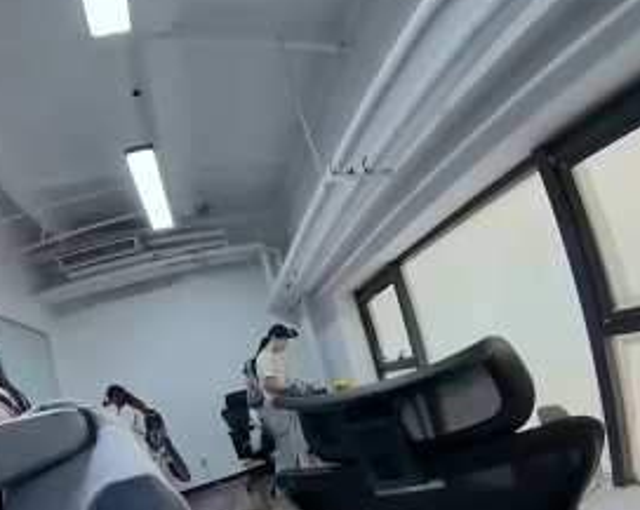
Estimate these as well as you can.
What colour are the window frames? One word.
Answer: Black
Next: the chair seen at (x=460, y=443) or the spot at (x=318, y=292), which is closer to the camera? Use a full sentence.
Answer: Of the chair seen at (x=460, y=443) and the spot at (x=318, y=292), nearest the camera position is the chair seen at (x=460, y=443).
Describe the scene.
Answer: This is a tilted, low view of an office-like room with white walls, exposed pipes and bright ceiling lights. A dark mesh-backed chair is in the foreground near large windows. Farther back, a person in a dark cap stands by the wall, and another person with dark hair is to the left.
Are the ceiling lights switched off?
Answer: No, the ceiling lights are on.
